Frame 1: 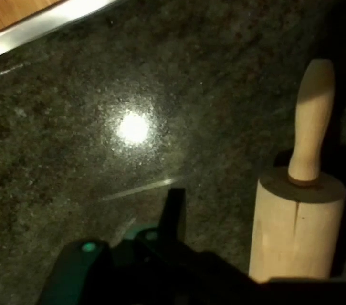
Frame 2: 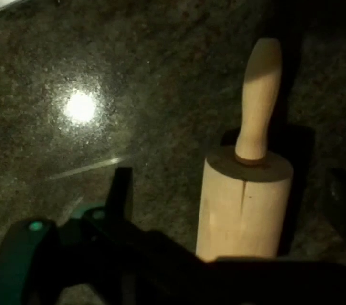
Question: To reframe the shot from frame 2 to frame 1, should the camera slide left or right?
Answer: Left.

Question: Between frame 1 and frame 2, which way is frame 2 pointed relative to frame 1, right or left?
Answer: Right.

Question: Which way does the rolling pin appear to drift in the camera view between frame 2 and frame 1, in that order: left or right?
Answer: Right.

